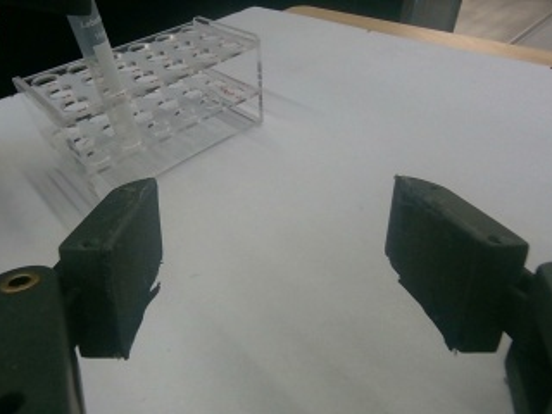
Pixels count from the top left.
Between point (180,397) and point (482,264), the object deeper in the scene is point (180,397).
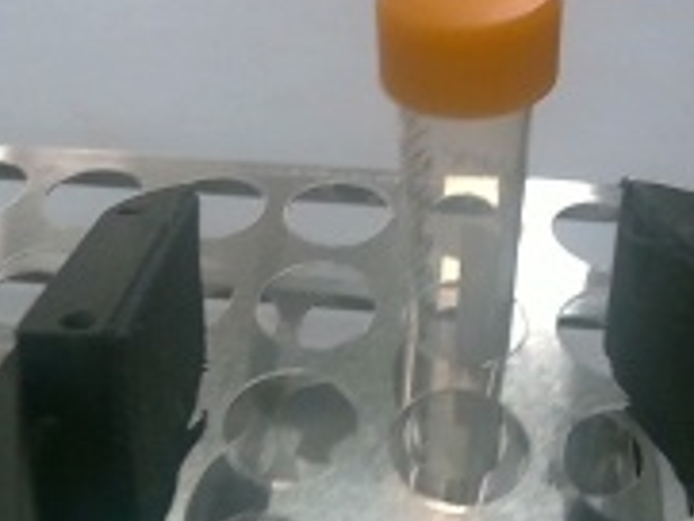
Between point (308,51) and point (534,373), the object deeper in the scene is point (308,51).
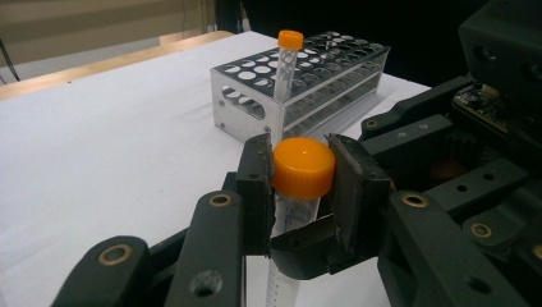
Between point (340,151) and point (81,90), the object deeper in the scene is point (81,90).
